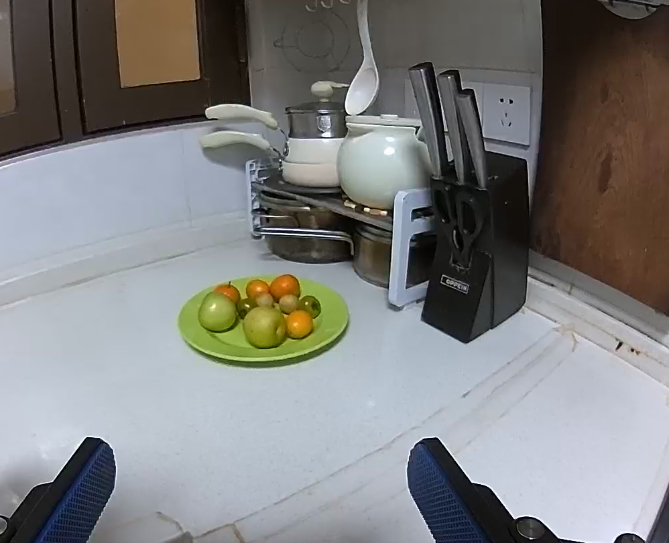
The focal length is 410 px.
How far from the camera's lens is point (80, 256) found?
645 millimetres

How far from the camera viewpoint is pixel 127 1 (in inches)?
24.16

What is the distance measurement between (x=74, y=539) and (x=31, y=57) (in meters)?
0.809

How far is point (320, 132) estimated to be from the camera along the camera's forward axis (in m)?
0.684

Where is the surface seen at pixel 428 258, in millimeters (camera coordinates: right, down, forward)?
(142, -22, 611)

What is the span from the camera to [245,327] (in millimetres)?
472

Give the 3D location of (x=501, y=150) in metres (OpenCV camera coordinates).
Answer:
(0.267, -0.193, 0.600)

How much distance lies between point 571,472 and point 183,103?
86.1 cm

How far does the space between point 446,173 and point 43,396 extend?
536 millimetres

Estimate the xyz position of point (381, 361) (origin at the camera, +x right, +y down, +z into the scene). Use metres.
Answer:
(0.056, 0.103, 0.472)

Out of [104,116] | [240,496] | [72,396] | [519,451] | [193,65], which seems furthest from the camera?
[193,65]

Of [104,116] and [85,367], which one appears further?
[104,116]

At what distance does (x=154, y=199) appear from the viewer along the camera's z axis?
71.6 cm

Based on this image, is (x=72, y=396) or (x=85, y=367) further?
(x=85, y=367)

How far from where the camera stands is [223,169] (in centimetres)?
78.6

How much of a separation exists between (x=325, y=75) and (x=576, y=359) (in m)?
0.650

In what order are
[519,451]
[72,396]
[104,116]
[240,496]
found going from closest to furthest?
[240,496] < [519,451] < [72,396] < [104,116]

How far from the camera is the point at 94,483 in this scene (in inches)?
3.27

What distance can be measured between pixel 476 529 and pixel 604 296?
0.577 meters

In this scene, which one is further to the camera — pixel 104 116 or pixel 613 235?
pixel 104 116

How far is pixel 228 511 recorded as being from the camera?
0.885 ft

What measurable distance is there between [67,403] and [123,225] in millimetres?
414

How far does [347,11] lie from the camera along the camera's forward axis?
0.663 metres
